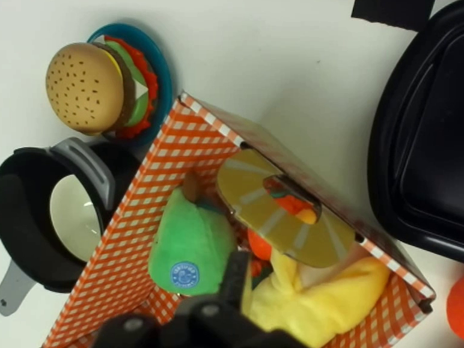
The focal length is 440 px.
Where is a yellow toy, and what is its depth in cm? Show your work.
Location: (317, 302)
Endpoints: (271, 274), (368, 314)
Size in the image = √((368 - 271)² + (314 - 274)²) = 105 px
Physical size ≈ 6.6 cm
Depth = focal length × physical size / size in the image = 440 × 6.6 / 105 = 27.7 cm
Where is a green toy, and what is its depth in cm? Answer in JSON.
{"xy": [190, 247], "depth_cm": 29.4}
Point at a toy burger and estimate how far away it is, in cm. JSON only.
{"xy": [85, 88], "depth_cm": 31.3}
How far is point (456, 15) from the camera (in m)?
0.25
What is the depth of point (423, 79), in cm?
27.3
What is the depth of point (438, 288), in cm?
32.8
